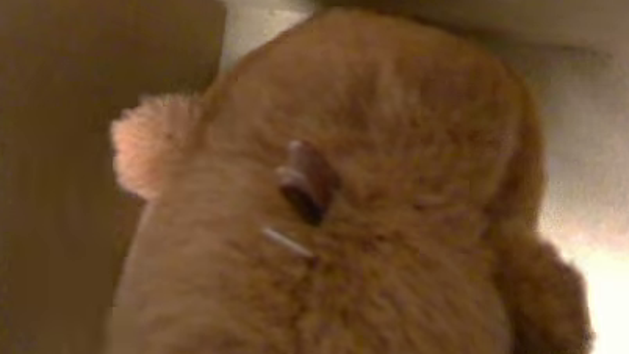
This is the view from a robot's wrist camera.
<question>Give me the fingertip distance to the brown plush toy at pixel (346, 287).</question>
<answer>~36 millimetres</answer>
